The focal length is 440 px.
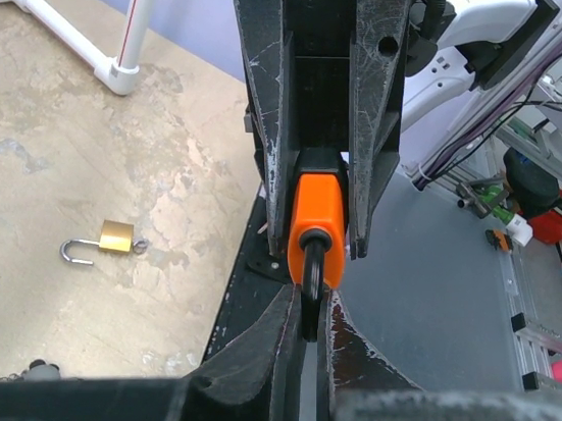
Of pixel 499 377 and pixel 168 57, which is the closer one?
pixel 499 377

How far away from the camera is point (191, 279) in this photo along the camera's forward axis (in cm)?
52.7

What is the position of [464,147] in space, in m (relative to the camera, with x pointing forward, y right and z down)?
(0.792, 0.346, -0.119)

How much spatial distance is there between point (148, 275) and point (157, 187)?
0.421 feet

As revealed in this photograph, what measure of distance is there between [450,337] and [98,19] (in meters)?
0.74

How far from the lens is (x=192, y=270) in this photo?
0.53 meters

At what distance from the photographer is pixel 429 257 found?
2.448 ft

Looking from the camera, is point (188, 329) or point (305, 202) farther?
point (188, 329)

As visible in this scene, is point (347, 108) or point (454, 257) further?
point (454, 257)

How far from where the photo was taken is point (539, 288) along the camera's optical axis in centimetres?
237.8

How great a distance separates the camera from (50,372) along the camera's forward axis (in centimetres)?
39.8

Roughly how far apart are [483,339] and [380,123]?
25.37 inches

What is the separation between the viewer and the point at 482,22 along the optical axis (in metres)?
0.40

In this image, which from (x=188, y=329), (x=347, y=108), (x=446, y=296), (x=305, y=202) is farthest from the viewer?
(x=446, y=296)

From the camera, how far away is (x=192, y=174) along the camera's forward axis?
2.036ft

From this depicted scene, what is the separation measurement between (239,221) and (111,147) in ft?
0.61

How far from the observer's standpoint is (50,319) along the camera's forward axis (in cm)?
43.6

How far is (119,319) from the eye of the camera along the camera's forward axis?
0.46 m

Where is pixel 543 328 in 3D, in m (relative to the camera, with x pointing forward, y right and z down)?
(0.736, 0.477, 0.216)

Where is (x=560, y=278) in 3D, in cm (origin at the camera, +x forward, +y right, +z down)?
(257.1, 177.8, 43.4)

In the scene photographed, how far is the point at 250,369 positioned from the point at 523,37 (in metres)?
0.50

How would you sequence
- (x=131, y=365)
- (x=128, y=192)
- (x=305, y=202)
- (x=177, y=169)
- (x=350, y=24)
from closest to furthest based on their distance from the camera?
(x=305, y=202)
(x=350, y=24)
(x=131, y=365)
(x=128, y=192)
(x=177, y=169)

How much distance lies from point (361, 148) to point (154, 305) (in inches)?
15.18
